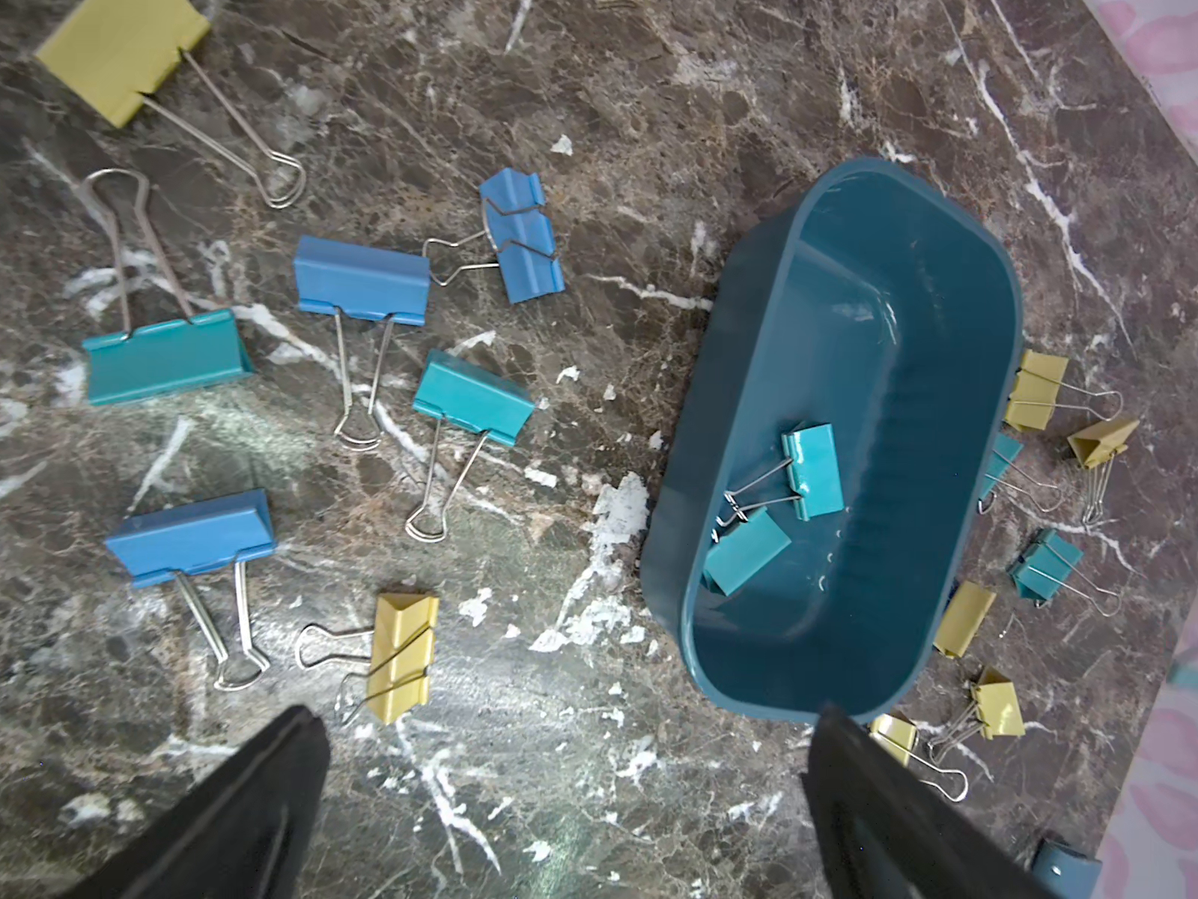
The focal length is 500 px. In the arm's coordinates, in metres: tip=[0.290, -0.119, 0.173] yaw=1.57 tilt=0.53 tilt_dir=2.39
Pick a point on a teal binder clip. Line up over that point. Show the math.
Teal binder clip: at (466, 398)
Going straight down, the gripper lands at: (440, 533)
Error right in the image ≈ 0.011 m
Error up in the image ≈ 0.060 m
Image right, in the arm's axes = (cos(yaw), sin(yaw)) = (cos(1.57), sin(1.57)) = (0.001, 1.000)
Image up, in the arm's axes = (-sin(yaw), cos(yaw)) = (-1.000, 0.001)
Move = error right × image right + error up × image up = 0.011 × (0.001, 1.000) + 0.060 × (-1.000, 0.001) = (-0.060, 0.011) m
Target = tip + move = (0.290, -0.119) + (-0.060, 0.011) = (0.230, -0.108) m
Distance to move = √((-0.060)² + 0.011²) = 0.061 m
Lined up before moving (within 0.02 m)? 0.061 ≥ 0.02, so no
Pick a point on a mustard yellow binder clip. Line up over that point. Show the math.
Mustard yellow binder clip: at (117, 45)
Going straight down, the gripper lands at: (440, 533)
Error right in the image ≈ -0.107 m
Error up in the image ≈ 0.176 m
Image right, in the arm's axes = (cos(yaw), sin(yaw)) = (cos(1.57), sin(1.57)) = (0.001, 1.000)
Image up, in the arm's axes = (-sin(yaw), cos(yaw)) = (-1.000, 0.001)
Move = error right × image right + error up × image up = -0.107 × (0.001, 1.000) + 0.176 × (-1.000, 0.001) = (-0.176, -0.107) m
Target = tip + move = (0.290, -0.119) + (-0.176, -0.107) = (0.114, -0.226) m
Distance to move = √((-0.176)² + (-0.107)²) = 0.206 m
Lined up before moving (within 0.02 m)? 0.206 ≥ 0.02, so no
